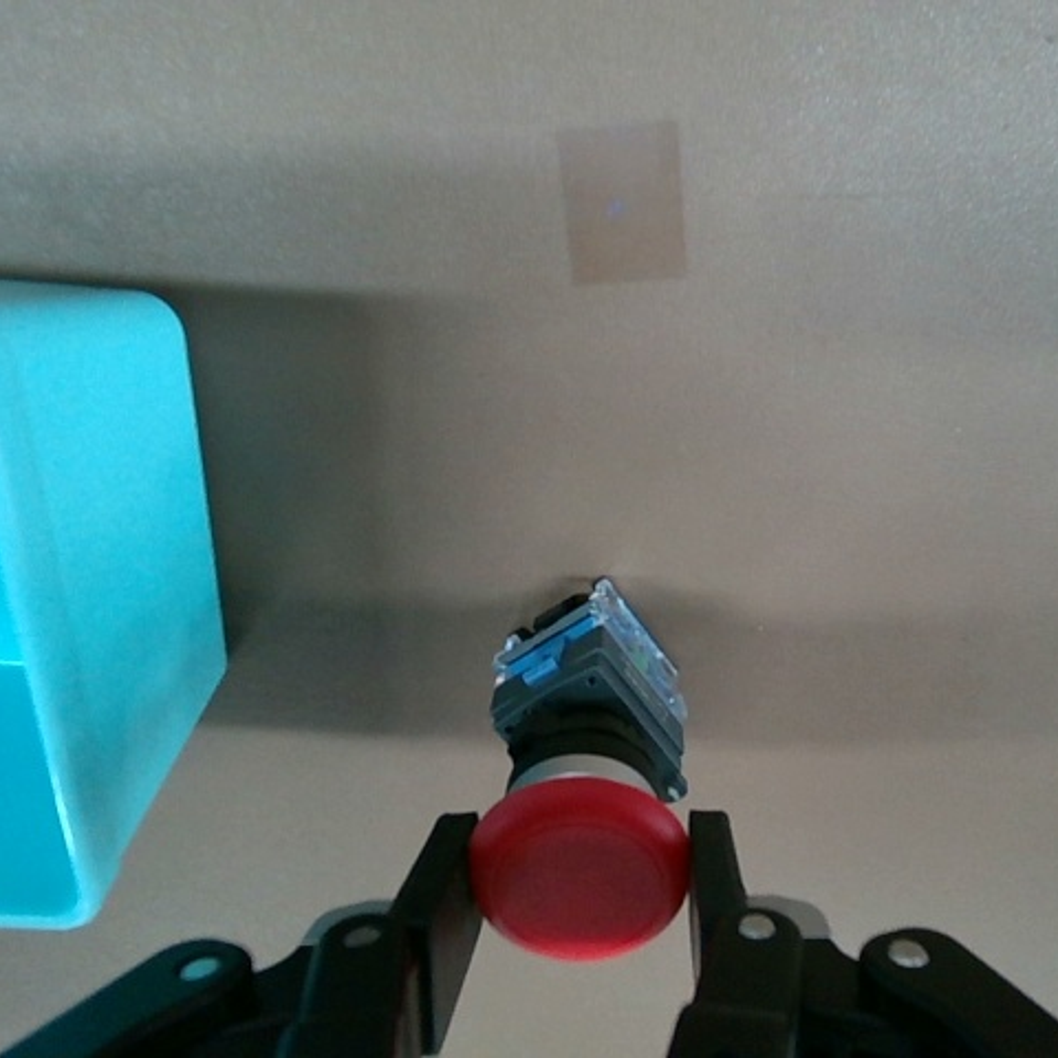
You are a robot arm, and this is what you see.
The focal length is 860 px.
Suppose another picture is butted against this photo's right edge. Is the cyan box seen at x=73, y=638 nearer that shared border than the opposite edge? no
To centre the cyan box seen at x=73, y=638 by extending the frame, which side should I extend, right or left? left
